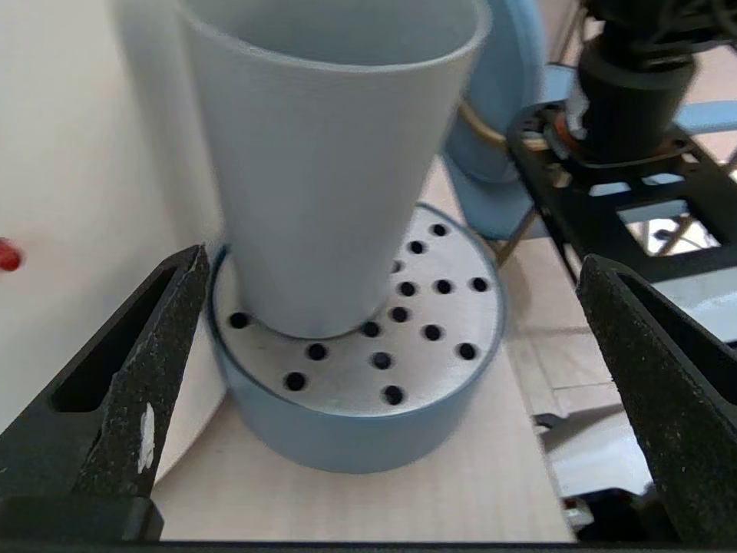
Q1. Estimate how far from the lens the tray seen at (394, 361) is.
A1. 19.5 centimeters

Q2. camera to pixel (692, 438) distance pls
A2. 8.6 centimeters

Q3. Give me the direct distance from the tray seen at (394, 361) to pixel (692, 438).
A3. 11.8 centimeters

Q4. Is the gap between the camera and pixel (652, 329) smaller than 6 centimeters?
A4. no

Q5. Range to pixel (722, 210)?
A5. 39.2 centimeters

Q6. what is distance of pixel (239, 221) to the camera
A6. 15.4 centimeters

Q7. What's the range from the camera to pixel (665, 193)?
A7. 40.9 centimeters

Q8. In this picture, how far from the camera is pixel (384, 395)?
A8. 18.7 centimeters

